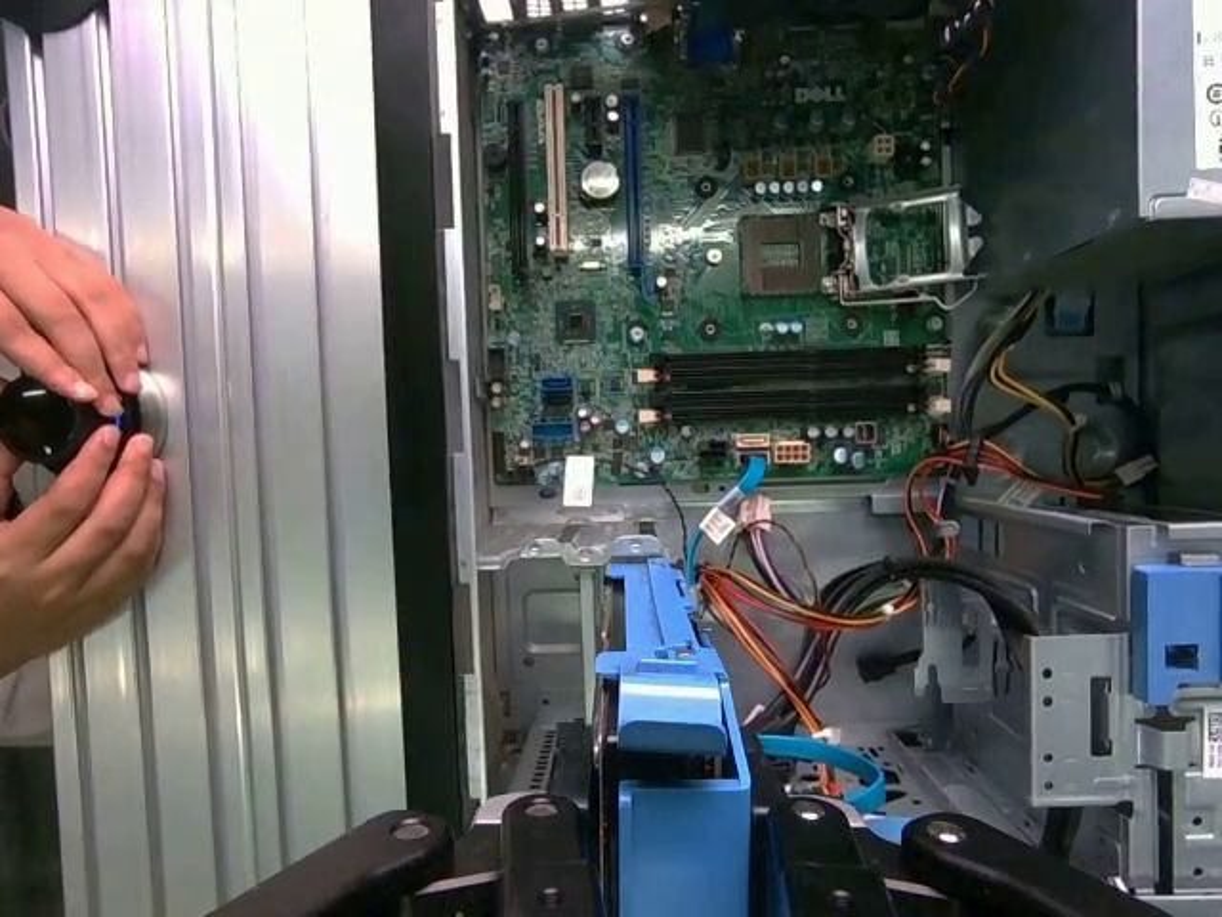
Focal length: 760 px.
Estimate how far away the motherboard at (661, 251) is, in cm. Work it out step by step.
Physical size ≈ 24.5 cm
Edge pixels: (483, 254), (960, 247)
Size in pixels = √((960 − 483)² + (254 − 247)²) = 477 px
Distance from the camera = focal length × physical size ÷ size in pixels = 760 × 24.5 ÷ 477 = 39.0 cm
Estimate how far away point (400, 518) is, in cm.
25.3
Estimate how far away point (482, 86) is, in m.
0.399
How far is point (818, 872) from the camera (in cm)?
9.5
